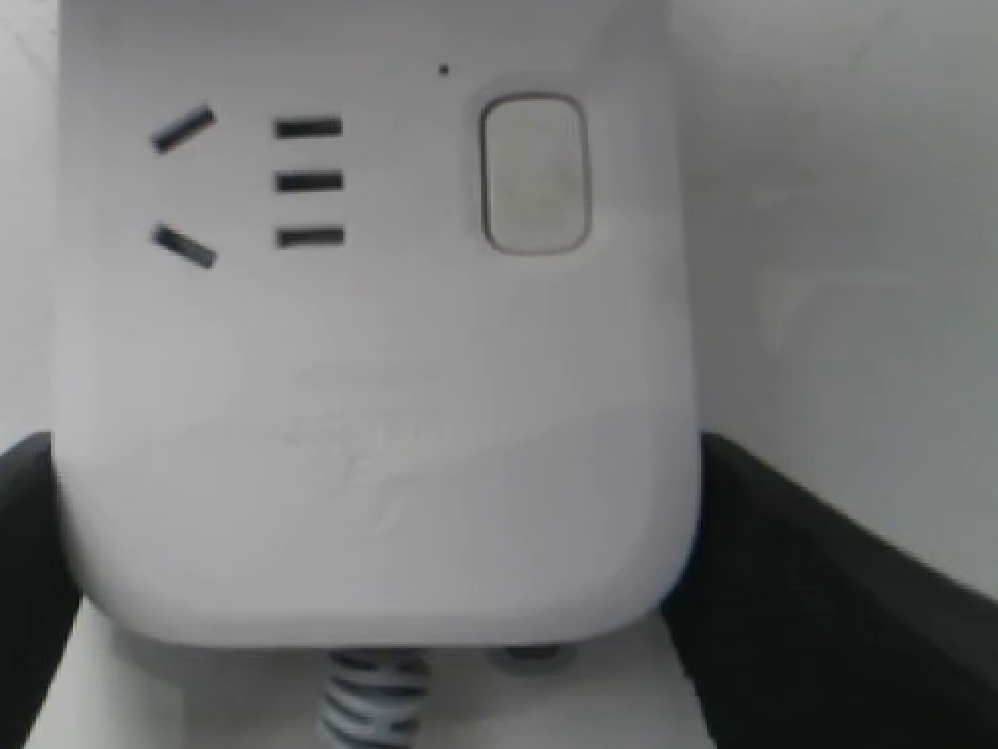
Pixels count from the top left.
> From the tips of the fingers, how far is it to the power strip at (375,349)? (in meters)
0.030 m.
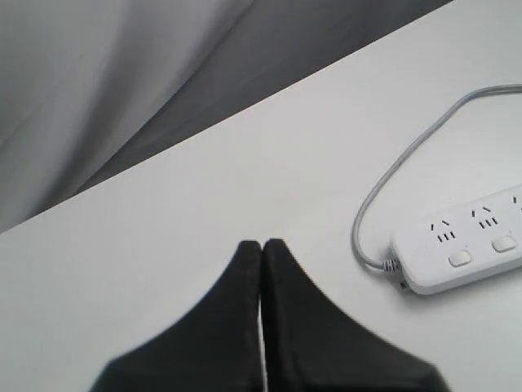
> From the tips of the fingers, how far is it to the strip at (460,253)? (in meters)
0.349 m.
